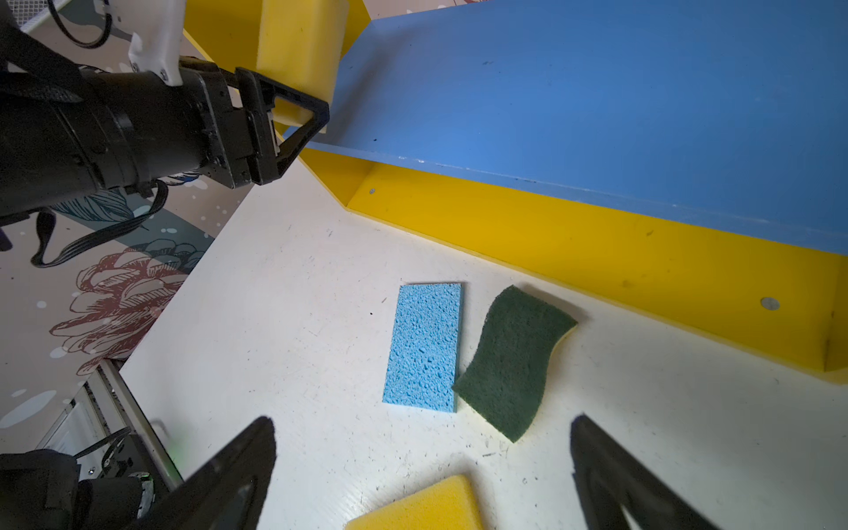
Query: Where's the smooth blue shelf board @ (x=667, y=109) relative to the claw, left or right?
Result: right
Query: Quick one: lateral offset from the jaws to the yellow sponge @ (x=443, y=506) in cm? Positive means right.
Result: 1.5
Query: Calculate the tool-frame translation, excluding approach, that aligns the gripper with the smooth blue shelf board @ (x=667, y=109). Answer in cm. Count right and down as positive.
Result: (14.4, -8.5)
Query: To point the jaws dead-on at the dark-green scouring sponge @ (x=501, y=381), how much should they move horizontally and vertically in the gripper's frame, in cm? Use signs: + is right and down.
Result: (6.7, 11.3)
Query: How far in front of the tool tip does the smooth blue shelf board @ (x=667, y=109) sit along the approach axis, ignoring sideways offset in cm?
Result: 13.4
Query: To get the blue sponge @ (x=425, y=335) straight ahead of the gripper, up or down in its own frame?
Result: down
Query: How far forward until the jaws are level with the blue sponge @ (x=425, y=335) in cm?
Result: 18.5
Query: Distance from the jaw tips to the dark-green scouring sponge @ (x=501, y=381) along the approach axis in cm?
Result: 12.5
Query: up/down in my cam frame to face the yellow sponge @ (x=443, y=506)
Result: down
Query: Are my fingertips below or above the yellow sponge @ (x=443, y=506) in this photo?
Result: above
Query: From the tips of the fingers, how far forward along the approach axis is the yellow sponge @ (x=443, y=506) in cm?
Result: 6.5
